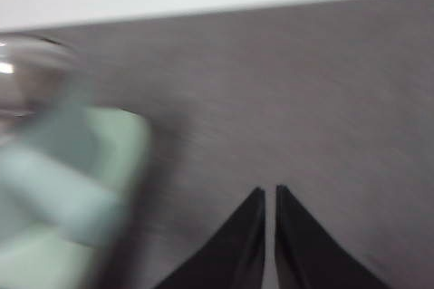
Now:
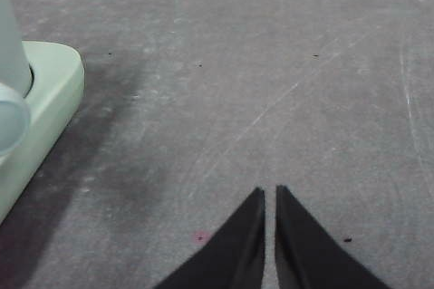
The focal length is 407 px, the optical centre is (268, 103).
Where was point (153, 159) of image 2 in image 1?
[210, 198]
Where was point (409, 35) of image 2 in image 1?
[424, 51]
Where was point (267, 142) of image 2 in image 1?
[301, 174]
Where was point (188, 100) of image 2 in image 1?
[232, 140]
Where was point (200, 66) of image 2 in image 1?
[238, 105]
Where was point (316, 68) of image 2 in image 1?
[339, 96]
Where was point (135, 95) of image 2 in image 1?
[188, 140]
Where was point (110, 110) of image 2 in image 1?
[170, 156]
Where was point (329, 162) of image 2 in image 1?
[354, 188]
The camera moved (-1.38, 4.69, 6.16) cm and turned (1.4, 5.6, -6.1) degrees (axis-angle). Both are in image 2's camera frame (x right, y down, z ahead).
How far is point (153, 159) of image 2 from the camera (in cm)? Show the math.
In image 1: (210, 198)
Lens distortion: small
With the camera's turn undone = (210, 198) rotated by (-1.4, -5.6, 6.1) degrees = (158, 202)
Disparity in y = 202 - 159 = 43 px
Pixels from centre = 202 - 103 = 99 px
Depth = (focal length · move down - pixels from centre · move ahead) / disparity = (407 · 4.69 - 99 · 6.16) / 43 = (1908.83 - 609.84) / 43 = 1298.99 / 43 = 30.2 cm
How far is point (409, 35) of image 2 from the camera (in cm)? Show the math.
In image 1: (424, 51)
Lens distortion: small
With the camera's turn undone = (424, 51) rotated by (-1.4, -5.6, 6.1) degrees = (384, 77)
Disparity in y = 77 - 35 = 42 px
Pixels from centre = 77 - 103 = -26 px
Depth = (focal length · move down - pixels from centre · move ahead) / disparity = (407 · 4.69 - (-26) · 6.16) / 42 = (1908.83 - (-160.16)) / 42 = 2068.99 / 42 = 49.3 cm
